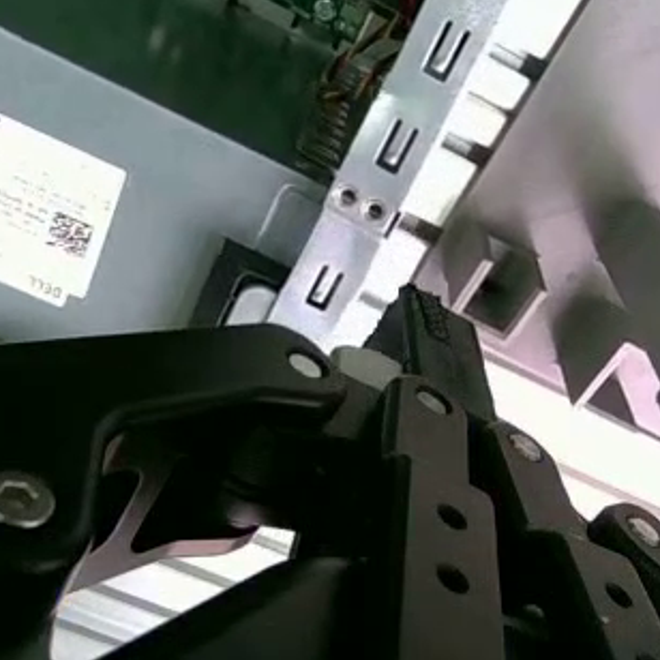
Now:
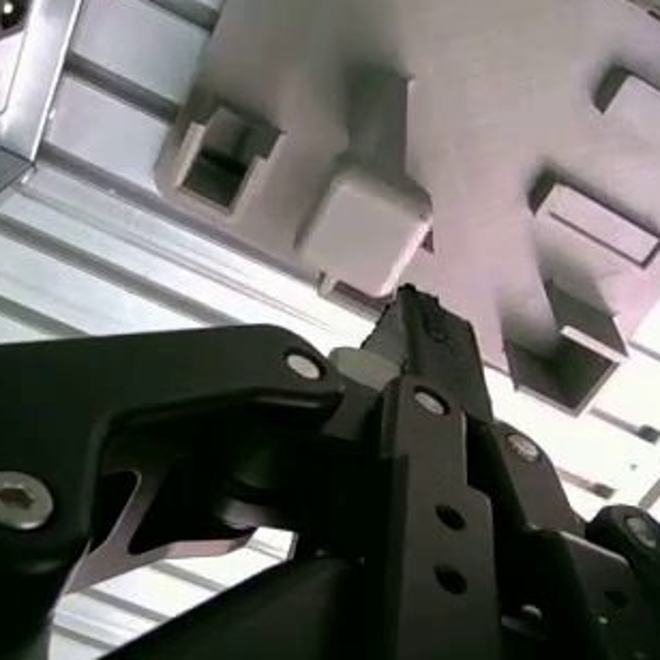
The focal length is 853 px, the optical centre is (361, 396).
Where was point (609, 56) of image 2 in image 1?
out of view
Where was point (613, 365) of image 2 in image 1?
out of view
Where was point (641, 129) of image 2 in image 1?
out of view
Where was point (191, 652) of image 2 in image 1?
on the gripper
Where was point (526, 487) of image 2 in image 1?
on the gripper
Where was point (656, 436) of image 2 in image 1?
out of view
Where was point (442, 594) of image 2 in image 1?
on the gripper
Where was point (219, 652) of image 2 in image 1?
on the gripper
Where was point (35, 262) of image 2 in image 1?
hidden
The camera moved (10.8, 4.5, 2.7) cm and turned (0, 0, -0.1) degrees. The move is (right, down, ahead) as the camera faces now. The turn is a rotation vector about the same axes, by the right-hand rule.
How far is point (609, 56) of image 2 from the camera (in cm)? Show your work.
Match in image 1: out of view, so can't triangulate
Depth ≈ 32.1 cm
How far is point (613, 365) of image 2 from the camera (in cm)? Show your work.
Match in image 1: out of view, so can't triangulate
Depth ≈ 34.9 cm
